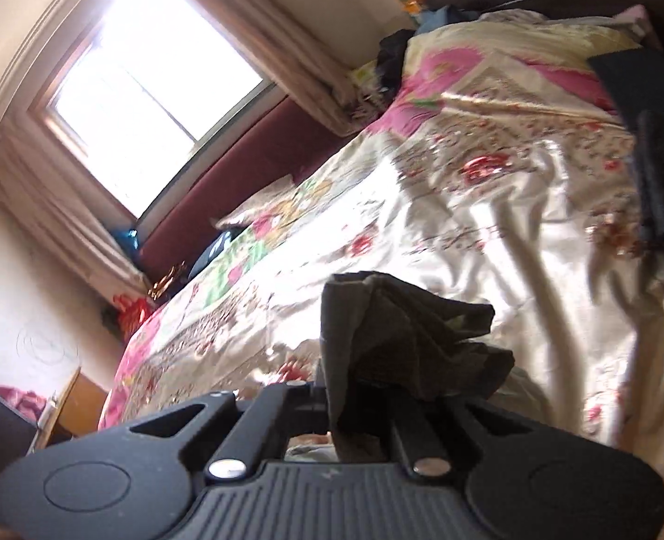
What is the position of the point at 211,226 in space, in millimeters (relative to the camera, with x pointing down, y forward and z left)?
(-290, 2181, 791)

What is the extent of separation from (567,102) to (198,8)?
224.1 centimetres

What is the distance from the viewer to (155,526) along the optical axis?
36 mm

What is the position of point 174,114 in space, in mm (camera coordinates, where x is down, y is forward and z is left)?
(-1117, 2105, 1110)

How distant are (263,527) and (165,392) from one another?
0.841 meters

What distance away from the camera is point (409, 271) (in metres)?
0.494

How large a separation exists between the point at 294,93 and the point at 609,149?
1913 mm

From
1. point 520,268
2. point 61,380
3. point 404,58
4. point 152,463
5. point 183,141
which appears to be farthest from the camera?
point 183,141

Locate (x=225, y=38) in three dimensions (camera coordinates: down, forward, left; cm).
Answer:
(-154.2, 184.7, 69.1)

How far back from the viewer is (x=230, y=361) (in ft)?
2.102

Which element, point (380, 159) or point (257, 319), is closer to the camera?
point (257, 319)

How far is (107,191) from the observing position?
83.30 inches

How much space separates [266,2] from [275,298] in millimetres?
1987

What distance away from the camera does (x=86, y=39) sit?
5.323ft

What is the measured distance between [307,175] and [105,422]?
1616mm

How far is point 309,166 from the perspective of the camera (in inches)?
79.31

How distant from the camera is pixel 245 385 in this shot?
0.551m

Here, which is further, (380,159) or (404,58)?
(404,58)

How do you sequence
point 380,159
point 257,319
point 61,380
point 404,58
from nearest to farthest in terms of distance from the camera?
point 257,319, point 380,159, point 404,58, point 61,380

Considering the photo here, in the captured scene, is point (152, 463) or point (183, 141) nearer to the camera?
point (152, 463)

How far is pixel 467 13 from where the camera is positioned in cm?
78.7

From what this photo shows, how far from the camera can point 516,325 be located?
296 mm

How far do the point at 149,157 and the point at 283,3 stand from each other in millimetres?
1429
